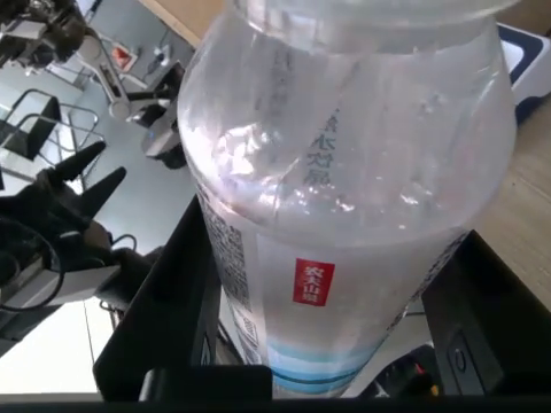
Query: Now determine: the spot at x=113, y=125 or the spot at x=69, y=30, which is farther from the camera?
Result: The spot at x=113, y=125
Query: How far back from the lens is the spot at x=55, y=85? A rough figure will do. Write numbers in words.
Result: Three hundred fifty centimetres
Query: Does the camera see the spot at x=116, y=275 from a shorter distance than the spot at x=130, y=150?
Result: Yes
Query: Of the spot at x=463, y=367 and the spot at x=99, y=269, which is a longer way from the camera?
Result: The spot at x=99, y=269
